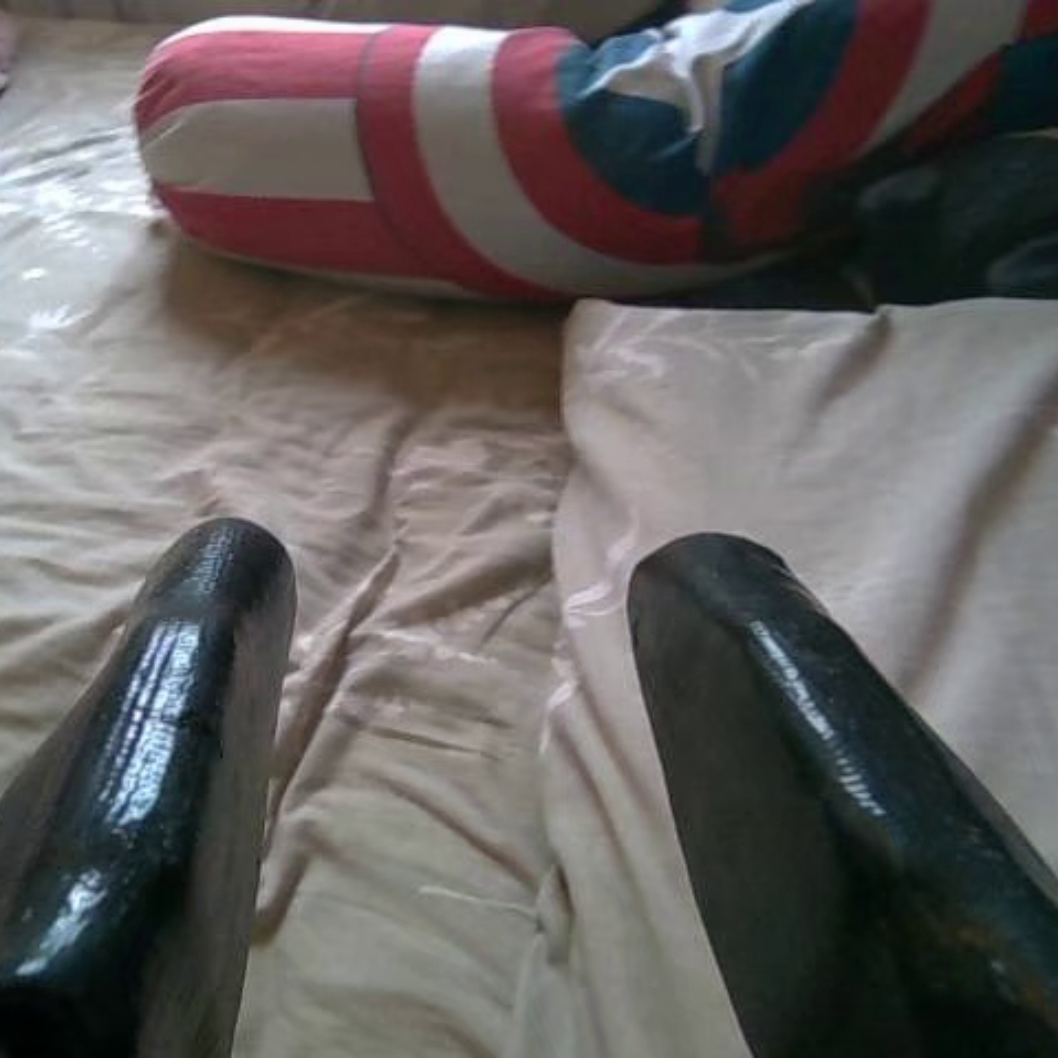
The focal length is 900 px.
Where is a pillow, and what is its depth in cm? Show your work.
Position in the image: (527, 164)
Endpoints: (148, 167), (980, 138)
Size in the image = √((980 − 148)² + (167 − 138)²) = 833 px
True size ≈ 64.6 cm
Depth = focal length × true size ÷ size in the image = 900 × 64.6 ÷ 833 = 69.8 cm
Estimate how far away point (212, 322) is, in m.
0.778
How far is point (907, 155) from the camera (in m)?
0.628
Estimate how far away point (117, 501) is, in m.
0.614
